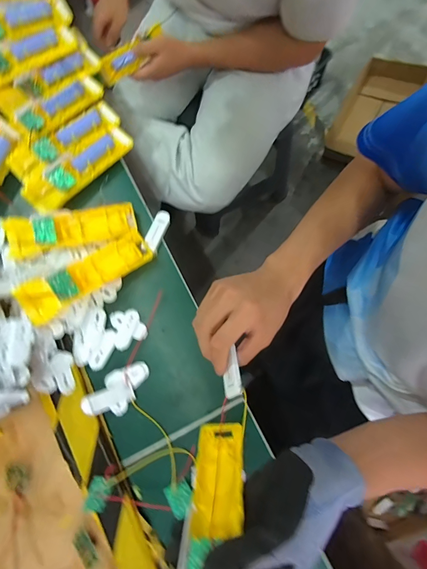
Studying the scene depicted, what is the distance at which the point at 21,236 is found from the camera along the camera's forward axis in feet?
1.31

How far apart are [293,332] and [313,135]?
1.06 m

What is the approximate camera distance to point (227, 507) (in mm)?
263

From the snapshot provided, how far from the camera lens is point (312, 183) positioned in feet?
4.15

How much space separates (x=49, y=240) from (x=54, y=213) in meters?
0.04

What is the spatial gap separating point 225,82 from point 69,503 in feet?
2.40

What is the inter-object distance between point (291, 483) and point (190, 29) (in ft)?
2.61

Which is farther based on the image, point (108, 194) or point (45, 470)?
point (108, 194)

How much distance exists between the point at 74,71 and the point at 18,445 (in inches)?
20.07

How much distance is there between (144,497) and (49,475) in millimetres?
110

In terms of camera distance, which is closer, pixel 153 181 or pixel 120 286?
pixel 120 286

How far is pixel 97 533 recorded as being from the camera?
13.38 inches

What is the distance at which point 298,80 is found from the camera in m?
0.67

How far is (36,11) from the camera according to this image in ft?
1.51

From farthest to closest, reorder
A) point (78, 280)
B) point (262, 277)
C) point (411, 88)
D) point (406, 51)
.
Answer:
point (406, 51)
point (411, 88)
point (78, 280)
point (262, 277)

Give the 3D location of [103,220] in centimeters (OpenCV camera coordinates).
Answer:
(-14.6, -8.5, 42.1)

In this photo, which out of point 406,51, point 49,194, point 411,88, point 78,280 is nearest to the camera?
point 78,280

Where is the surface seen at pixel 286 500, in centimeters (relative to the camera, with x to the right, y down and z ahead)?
(5.4, 16.0, 23.5)

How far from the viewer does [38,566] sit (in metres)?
0.33

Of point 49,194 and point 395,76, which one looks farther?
point 395,76

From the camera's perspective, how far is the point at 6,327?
33.6cm

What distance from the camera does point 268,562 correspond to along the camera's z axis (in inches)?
8.26

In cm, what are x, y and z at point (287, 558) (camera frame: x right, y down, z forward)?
(4.9, 18.4, 21.3)
